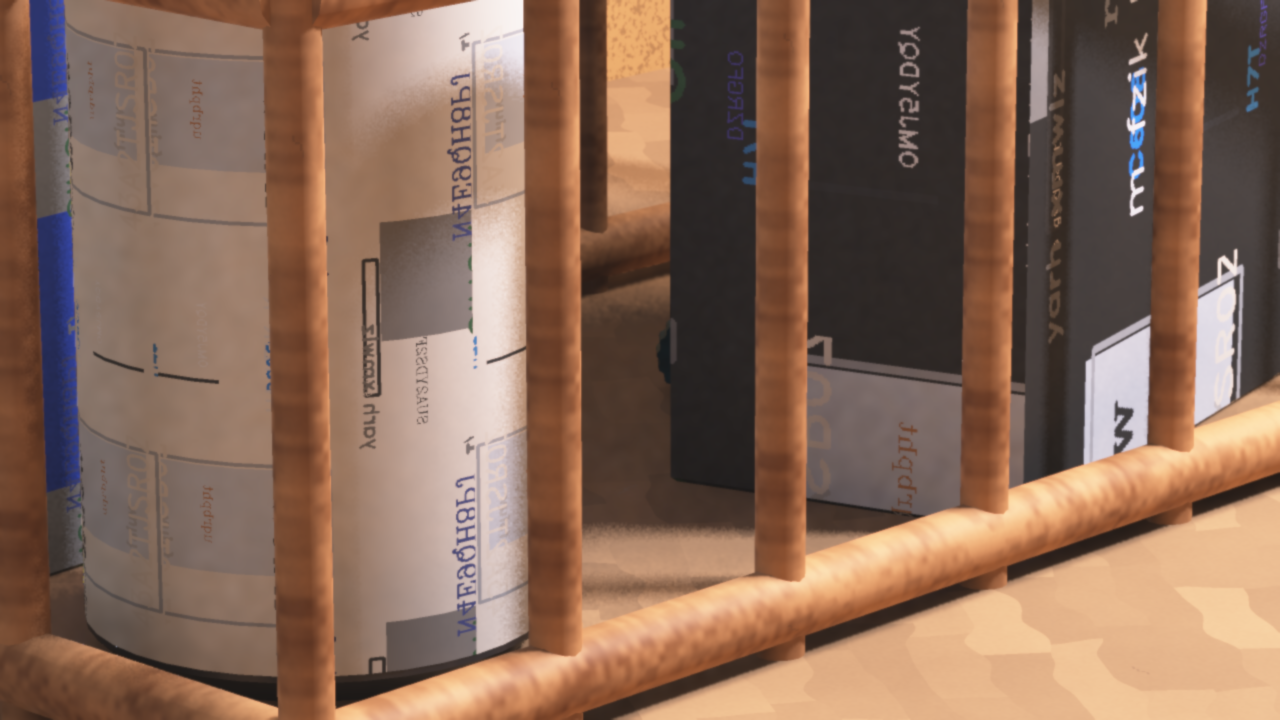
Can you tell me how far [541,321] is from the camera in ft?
2.031

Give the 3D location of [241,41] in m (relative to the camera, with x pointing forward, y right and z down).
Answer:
(0.621, -0.052, -0.042)

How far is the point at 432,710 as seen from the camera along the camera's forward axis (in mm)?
612

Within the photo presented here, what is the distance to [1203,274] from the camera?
77.7 centimetres

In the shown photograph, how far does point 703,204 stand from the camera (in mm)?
738

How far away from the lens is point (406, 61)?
0.625m

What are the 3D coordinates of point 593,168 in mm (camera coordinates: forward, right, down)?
(866, -9, -35)

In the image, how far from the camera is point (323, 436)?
1.936ft

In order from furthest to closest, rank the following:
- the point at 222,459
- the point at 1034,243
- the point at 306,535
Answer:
the point at 1034,243
the point at 222,459
the point at 306,535

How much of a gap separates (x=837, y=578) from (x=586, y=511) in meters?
0.078

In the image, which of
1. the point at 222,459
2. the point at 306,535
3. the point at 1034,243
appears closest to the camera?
the point at 306,535

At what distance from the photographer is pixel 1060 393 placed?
730mm

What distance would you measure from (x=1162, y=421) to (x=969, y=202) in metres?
0.062

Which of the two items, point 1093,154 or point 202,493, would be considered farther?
point 1093,154

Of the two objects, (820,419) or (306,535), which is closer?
(306,535)

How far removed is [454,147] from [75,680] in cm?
8.7

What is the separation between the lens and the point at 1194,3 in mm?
708

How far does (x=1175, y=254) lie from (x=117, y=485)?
0.171m

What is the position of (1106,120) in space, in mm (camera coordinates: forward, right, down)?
(733, 72, -37)

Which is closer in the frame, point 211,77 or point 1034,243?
point 211,77

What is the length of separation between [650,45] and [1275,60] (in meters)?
0.299

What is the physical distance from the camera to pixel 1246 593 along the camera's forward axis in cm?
69.5

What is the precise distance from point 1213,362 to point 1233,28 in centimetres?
5.6
